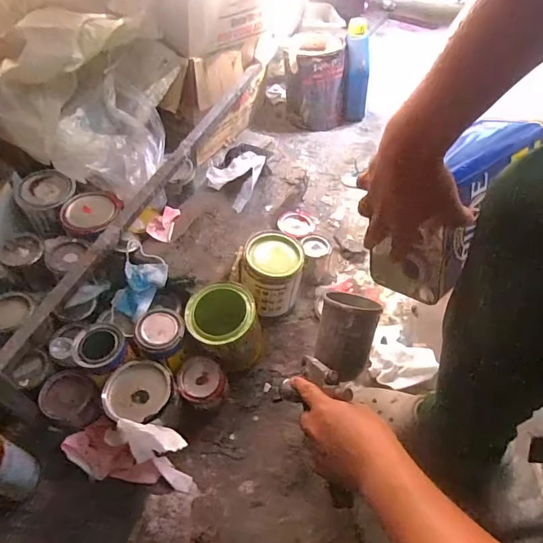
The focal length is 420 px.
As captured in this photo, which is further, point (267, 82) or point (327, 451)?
point (267, 82)

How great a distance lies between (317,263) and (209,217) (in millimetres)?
241

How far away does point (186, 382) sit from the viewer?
634 mm

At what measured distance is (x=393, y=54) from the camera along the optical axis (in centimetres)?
163.7

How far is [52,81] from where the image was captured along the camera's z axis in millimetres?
754

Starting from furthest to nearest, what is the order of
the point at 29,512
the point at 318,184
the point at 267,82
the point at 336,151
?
the point at 267,82
the point at 336,151
the point at 318,184
the point at 29,512

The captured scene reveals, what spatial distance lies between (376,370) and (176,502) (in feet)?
1.204

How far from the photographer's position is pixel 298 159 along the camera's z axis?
111.6 cm

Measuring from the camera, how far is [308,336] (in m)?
0.761

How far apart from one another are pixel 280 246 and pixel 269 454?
1.092ft

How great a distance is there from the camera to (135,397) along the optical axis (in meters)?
0.578

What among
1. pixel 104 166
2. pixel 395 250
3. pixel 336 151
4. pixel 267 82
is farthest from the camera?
pixel 267 82

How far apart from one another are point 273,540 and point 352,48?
1078 millimetres

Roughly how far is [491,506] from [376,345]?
0.279m

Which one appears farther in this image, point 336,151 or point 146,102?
point 336,151

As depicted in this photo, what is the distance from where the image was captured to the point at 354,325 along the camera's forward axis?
0.536 m

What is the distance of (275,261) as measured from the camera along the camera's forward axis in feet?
2.284

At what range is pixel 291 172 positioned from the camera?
90.8cm

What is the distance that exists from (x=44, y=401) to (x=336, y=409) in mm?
422

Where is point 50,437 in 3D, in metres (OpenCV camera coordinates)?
(-0.325, 0.245, 0.621)

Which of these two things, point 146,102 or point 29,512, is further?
point 146,102

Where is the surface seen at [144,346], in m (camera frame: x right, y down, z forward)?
(-0.183, 0.108, 0.607)

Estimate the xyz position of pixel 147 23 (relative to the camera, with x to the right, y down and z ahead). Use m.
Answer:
(-0.235, -0.468, 0.797)
